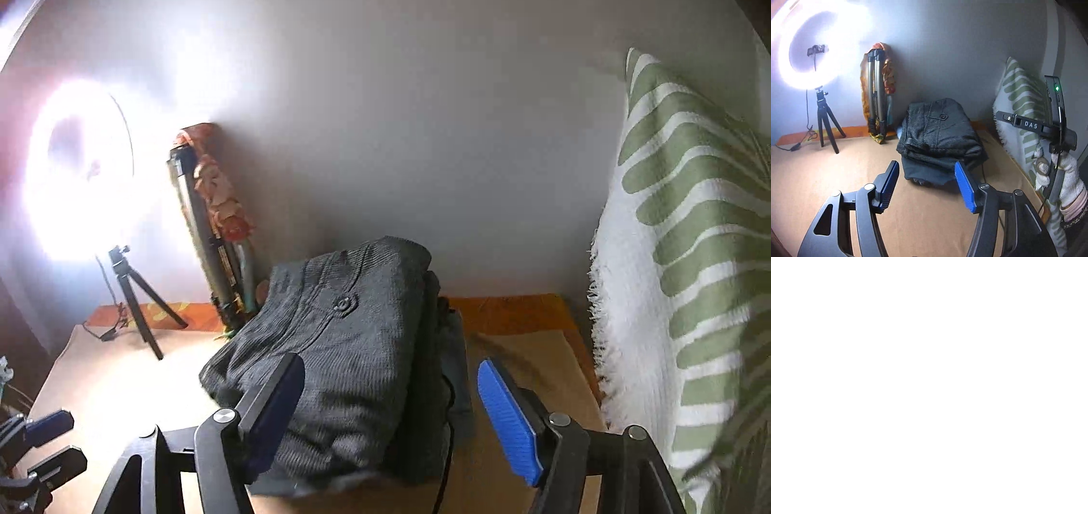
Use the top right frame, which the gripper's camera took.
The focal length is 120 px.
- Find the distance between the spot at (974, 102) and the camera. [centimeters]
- 51.2 centimeters.
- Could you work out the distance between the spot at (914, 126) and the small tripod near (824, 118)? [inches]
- Approximately 10.9 inches.
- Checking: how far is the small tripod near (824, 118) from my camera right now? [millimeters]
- The camera is 260 millimeters from the small tripod near (824, 118).
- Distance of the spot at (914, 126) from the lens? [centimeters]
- That's 33.2 centimeters.
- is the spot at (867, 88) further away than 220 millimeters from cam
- yes
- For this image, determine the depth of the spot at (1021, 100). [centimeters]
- The spot at (1021, 100) sits about 42.1 centimeters away.
